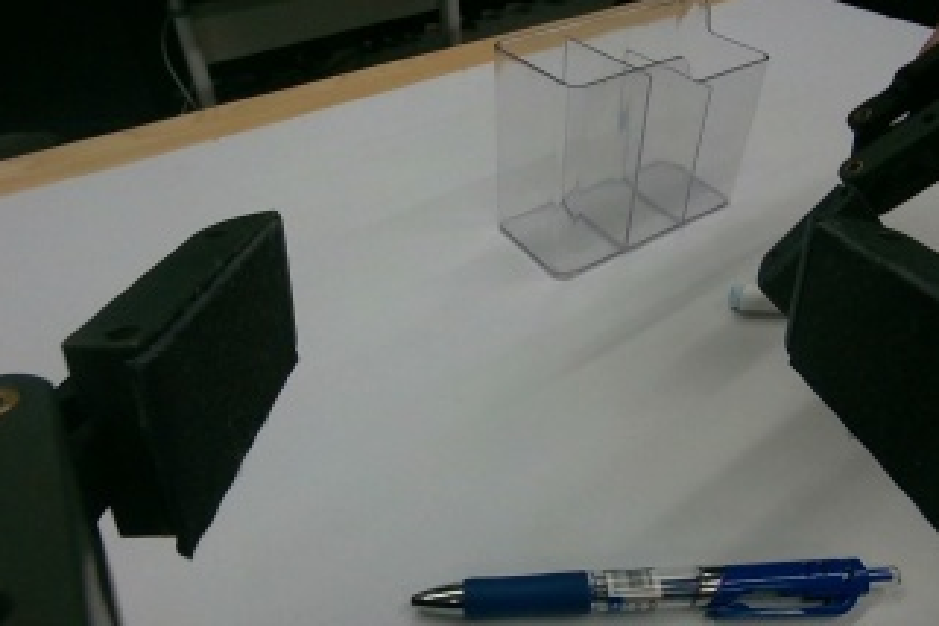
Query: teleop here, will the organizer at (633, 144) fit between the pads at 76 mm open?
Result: no
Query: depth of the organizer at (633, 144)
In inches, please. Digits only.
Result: 11.5
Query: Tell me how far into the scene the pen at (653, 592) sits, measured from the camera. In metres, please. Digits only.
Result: 0.196
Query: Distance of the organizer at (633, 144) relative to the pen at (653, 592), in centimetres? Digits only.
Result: 18.5
